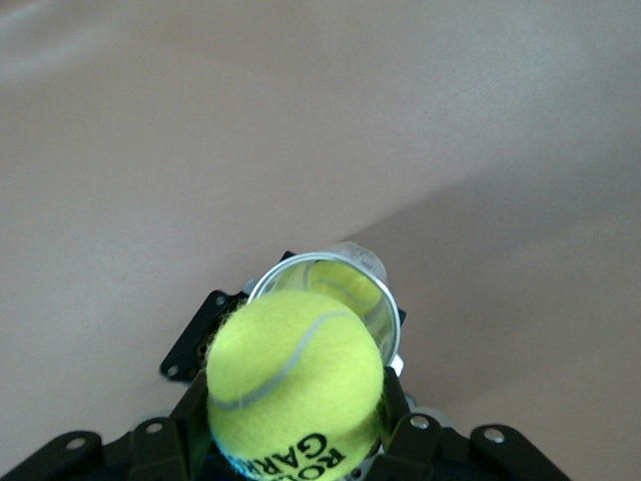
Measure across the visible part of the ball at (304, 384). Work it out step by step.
True span ~ 6.1 cm
Opposite edges: (206, 384), (383, 384)
Span in the image = 383 - 206 = 177 px
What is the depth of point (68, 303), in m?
0.419
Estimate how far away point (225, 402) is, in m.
0.125
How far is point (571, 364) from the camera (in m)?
0.384
